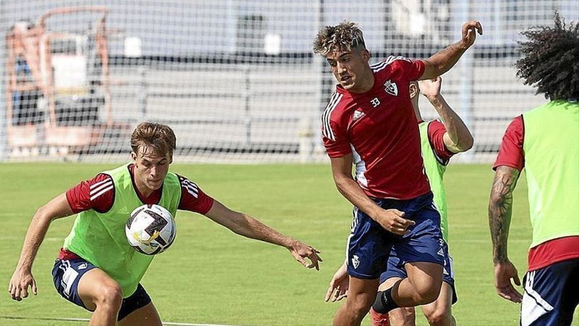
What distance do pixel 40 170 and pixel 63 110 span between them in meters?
10.1

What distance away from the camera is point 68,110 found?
54.9 metres

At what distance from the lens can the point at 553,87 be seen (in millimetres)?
10422

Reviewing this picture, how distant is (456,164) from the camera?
48.1 m

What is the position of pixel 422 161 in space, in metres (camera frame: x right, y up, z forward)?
(0.83, 0.01, 14.35)

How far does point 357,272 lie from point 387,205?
1.78 feet

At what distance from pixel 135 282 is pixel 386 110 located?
185 centimetres

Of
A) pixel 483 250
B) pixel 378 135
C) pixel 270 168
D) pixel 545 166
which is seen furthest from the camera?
pixel 270 168

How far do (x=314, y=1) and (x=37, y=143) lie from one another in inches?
282

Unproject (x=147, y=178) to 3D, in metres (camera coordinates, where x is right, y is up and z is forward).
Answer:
(-0.83, -0.09, 13.51)

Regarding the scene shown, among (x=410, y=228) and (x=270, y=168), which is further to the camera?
(x=270, y=168)

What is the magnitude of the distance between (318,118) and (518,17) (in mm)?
5101

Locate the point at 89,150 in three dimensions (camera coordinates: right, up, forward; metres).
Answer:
(-4.52, 0.28, 52.03)

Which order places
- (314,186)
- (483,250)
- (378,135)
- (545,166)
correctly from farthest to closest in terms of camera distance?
(314,186), (483,250), (378,135), (545,166)

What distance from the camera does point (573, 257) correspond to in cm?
995

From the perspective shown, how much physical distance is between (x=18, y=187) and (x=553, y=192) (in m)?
29.2

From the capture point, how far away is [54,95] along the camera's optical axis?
54.2m

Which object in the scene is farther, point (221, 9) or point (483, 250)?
point (221, 9)

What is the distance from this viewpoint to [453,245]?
26.1m

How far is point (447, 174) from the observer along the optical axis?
140ft

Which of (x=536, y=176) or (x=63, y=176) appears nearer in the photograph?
(x=536, y=176)

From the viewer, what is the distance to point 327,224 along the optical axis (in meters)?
29.8

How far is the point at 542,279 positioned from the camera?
33.1 ft
